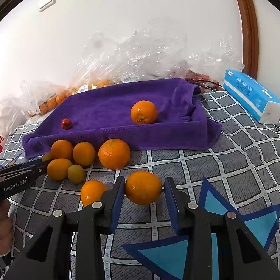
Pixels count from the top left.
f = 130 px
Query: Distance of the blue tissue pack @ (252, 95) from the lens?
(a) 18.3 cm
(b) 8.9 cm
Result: a
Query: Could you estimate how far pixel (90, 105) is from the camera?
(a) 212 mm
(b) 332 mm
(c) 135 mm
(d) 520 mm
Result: b
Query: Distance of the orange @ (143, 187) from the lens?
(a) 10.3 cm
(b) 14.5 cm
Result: a
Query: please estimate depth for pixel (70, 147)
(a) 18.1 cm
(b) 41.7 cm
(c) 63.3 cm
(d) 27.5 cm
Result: a
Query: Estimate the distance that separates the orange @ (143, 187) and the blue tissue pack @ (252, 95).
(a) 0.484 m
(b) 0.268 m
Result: b
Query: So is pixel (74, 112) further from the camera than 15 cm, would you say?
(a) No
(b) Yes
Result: b
